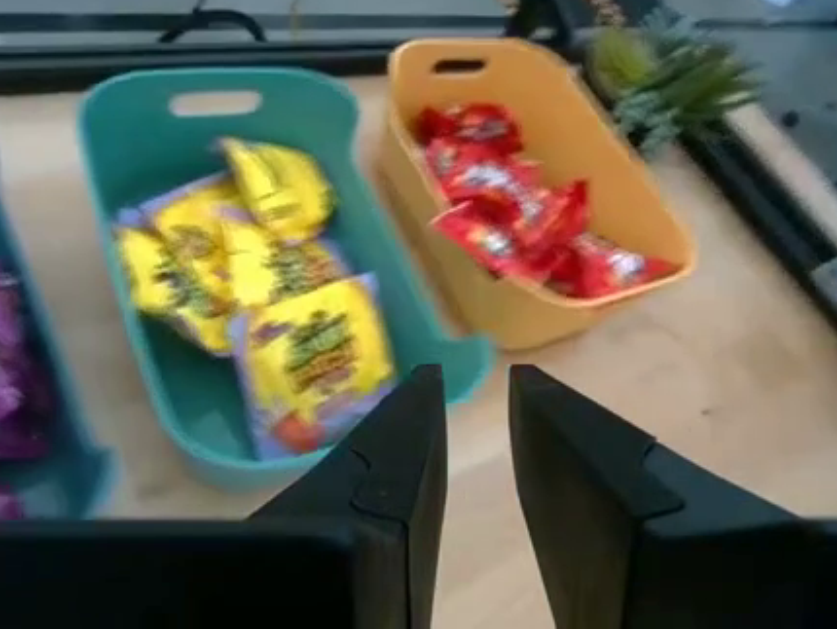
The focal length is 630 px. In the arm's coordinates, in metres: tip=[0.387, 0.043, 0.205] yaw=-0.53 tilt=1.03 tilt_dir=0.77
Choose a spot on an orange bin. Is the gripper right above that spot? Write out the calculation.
Orange bin: pixel (518, 221)
Going straight down, the gripper lands at: (241, 598)
Error right in the picture ≈ 0.126 m
Error up in the picture ≈ 0.211 m
Picture right, in the arm's axes = (cos(yaw), sin(yaw)) = (cos(-0.53), sin(-0.53)) = (0.863, -0.506)
Picture up, in the arm's axes = (-sin(yaw), cos(yaw)) = (0.506, 0.863)
Move = error right × picture right + error up × picture up = 0.126 × (0.863, -0.506) + 0.211 × (0.506, 0.863) = (0.216, 0.118) m
New position = tip + move = (0.387, 0.043) + (0.216, 0.118) = (0.603, 0.161) m
Distance to move = √(0.216² + 0.118²) = 0.246 m
Lined up (within 0.02 m)? 0.246 ≥ 0.02, so no
